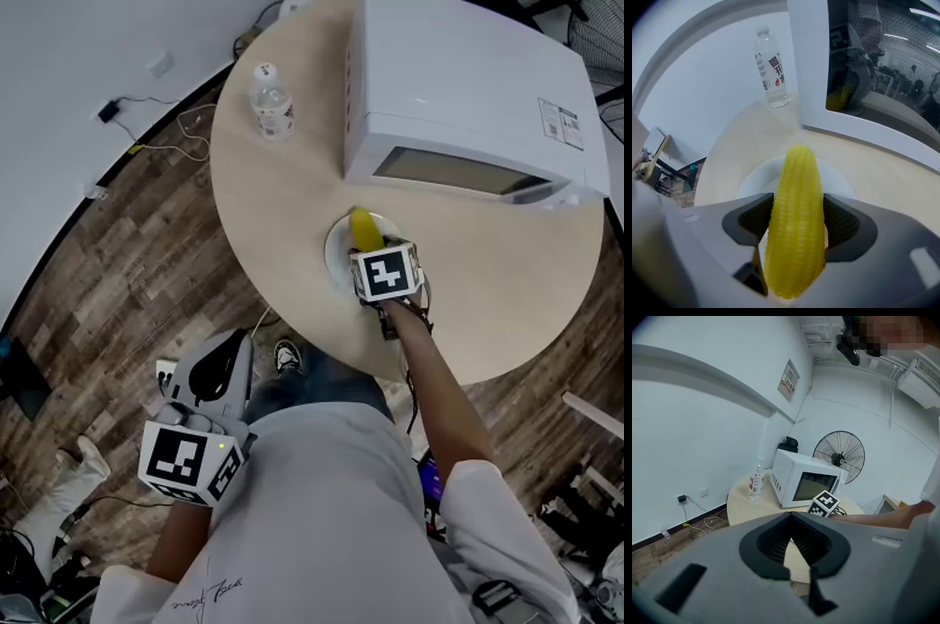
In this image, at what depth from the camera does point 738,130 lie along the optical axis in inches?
9.62

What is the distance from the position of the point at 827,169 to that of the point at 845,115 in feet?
0.284

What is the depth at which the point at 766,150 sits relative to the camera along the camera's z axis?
177mm

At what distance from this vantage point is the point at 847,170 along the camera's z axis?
120mm

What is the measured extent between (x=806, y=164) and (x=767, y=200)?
54mm

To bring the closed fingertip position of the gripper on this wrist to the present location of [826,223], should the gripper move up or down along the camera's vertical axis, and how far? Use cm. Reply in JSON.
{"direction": "down", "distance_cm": 2.1}

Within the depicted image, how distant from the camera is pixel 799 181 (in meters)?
0.087

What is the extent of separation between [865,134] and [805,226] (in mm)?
156

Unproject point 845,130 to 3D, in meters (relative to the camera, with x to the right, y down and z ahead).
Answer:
(0.100, -0.041, 0.131)

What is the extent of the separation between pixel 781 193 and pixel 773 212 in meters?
0.019

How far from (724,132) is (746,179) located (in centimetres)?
21.1

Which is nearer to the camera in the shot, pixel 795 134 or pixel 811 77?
pixel 811 77

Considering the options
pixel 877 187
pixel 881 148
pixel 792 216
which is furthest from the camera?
pixel 881 148

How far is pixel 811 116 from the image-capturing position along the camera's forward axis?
0.490 ft

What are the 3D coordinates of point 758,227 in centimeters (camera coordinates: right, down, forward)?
(-2.6, 6.3, 6.6)

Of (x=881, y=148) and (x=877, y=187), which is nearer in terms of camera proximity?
(x=877, y=187)

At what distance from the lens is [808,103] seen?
13.3 centimetres

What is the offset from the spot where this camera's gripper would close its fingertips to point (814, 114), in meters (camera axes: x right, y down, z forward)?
(0.039, -0.119, 0.035)

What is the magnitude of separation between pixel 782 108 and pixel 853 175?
255mm

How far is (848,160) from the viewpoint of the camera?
128 millimetres

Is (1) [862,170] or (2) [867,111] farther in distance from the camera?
(1) [862,170]

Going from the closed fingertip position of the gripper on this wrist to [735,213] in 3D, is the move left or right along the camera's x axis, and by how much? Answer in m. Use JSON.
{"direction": "left", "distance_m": 0.044}

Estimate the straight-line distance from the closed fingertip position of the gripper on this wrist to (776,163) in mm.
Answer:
55

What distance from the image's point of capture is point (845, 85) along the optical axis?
8.3 cm

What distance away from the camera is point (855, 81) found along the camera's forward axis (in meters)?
0.072

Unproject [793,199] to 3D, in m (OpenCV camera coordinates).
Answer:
(0.006, 0.043, 0.080)

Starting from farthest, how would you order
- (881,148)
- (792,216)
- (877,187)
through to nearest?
1. (881,148)
2. (877,187)
3. (792,216)
